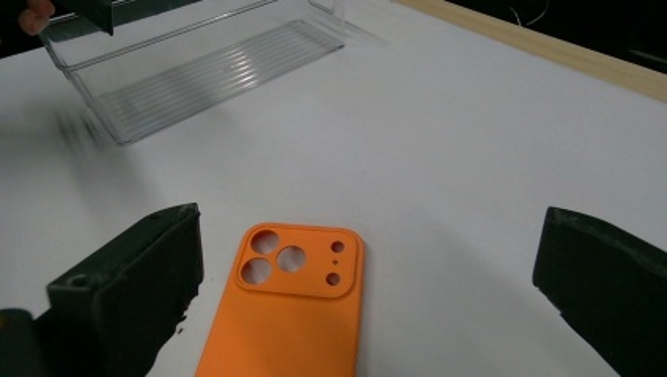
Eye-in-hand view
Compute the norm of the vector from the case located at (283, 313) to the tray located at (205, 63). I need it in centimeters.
Approximately 25.0 centimeters.

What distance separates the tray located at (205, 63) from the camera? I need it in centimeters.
The camera is 31.9 centimeters from the tray located at (205, 63).

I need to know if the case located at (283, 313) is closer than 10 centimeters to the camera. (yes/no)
No

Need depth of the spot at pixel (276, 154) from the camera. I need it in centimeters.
Approximately 27.2 centimeters.

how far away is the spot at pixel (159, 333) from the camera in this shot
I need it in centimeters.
It's 5.9 centimeters away.

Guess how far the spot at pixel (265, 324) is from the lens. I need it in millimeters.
Estimated at 172 millimeters.

